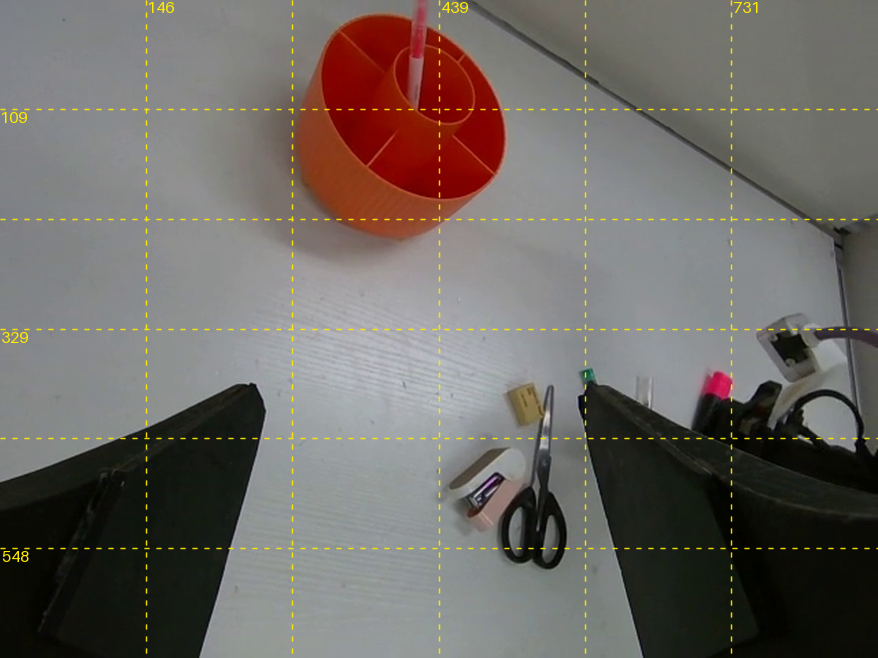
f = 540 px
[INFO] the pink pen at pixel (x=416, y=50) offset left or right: Left 0.011 m.
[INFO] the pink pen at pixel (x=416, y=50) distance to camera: 0.352 m.
